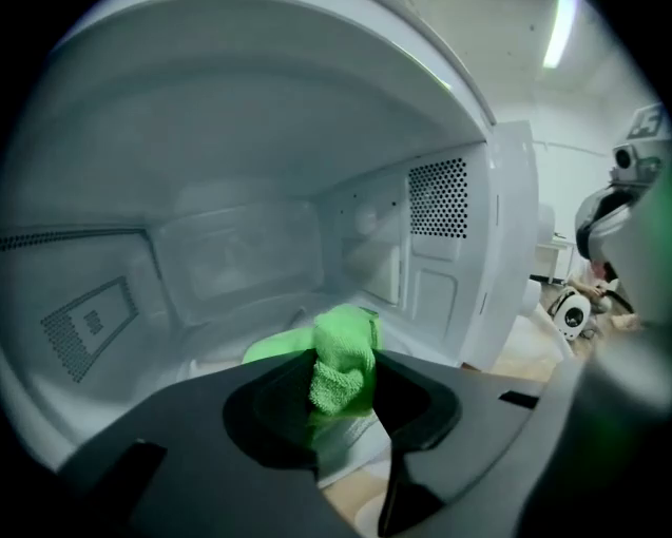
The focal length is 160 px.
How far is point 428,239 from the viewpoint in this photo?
4.58 inches

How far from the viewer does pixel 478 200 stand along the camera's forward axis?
76 millimetres

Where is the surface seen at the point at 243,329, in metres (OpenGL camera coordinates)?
(-0.131, -0.086, -0.199)

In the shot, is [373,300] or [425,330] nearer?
[425,330]

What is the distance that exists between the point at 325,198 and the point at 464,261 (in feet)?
0.691

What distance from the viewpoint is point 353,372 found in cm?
8.1

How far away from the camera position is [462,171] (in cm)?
7.9

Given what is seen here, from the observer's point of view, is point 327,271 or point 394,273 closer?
point 394,273

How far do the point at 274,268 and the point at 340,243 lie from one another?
0.126 m

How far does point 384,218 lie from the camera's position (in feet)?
0.502

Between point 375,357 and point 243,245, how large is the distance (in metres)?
0.248

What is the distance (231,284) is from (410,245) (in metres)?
0.269

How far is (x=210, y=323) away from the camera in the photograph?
21.2 cm

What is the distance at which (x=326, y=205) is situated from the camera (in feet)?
0.802

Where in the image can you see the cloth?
[342, 364]

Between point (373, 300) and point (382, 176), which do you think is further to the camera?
point (373, 300)

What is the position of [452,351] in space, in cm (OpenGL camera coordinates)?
(10.3, -7.4, -11.3)

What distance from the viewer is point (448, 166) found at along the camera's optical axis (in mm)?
85

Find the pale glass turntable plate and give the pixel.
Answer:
[227, 345]
